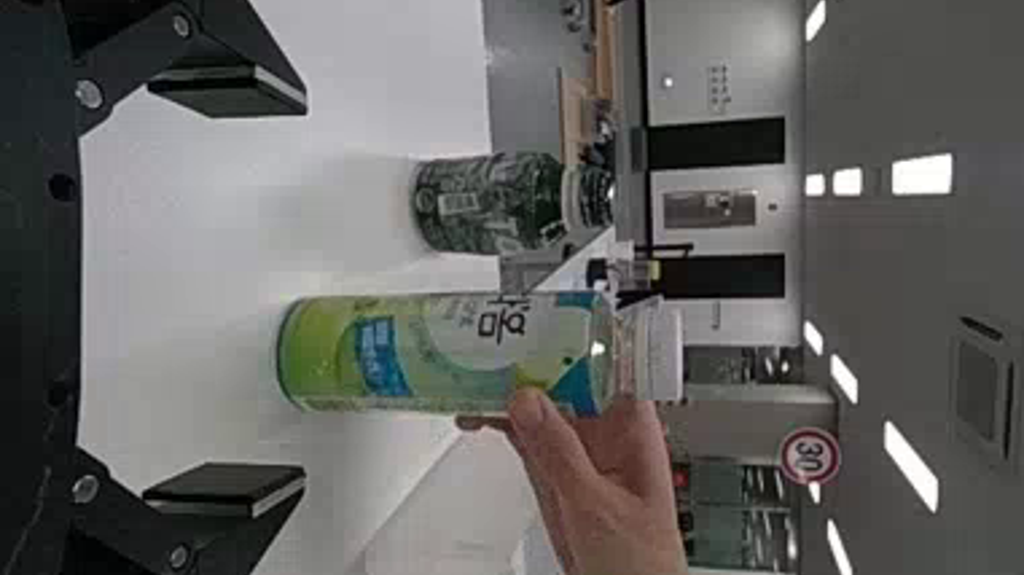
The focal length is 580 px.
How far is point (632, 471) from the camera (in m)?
0.273
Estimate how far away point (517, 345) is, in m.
0.252
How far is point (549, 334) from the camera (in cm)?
25.0
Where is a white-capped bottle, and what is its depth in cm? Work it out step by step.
Pixel: (444, 353)
Edges: (479, 294), (479, 412)
Apparent span = 412 - 294 = 118 px
Real span ~ 5.4 cm
Depth = focal length * real span / apparent span = 580 * 5.4 / 118 = 26.5 cm
